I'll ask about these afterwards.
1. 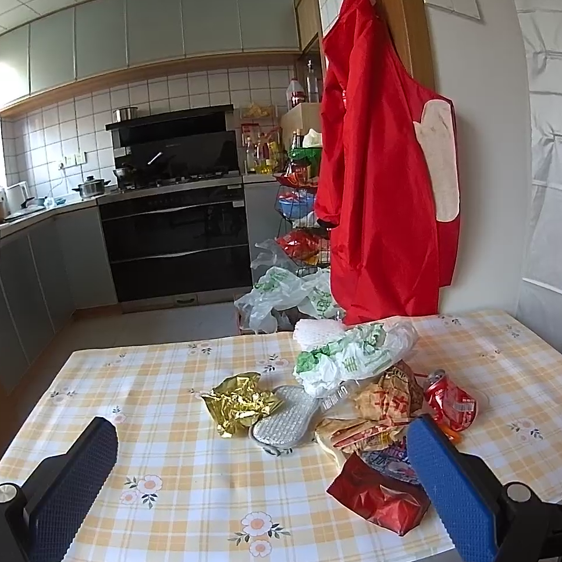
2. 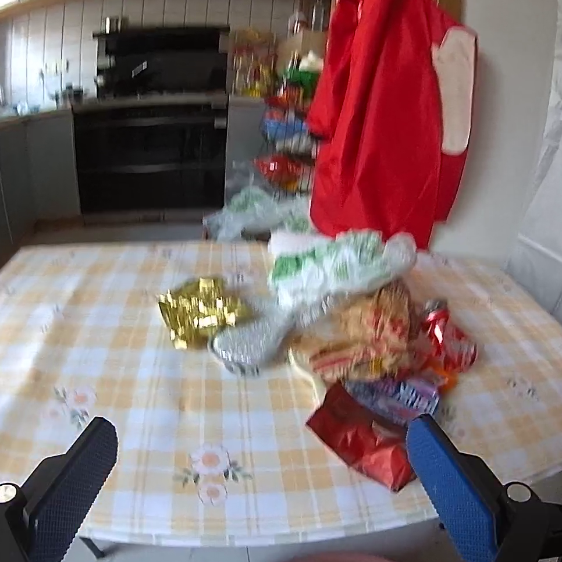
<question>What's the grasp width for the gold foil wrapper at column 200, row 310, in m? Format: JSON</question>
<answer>{"value_m": 0.117}</answer>
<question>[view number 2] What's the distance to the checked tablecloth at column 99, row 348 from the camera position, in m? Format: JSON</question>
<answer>{"value_m": 0.455}</answer>
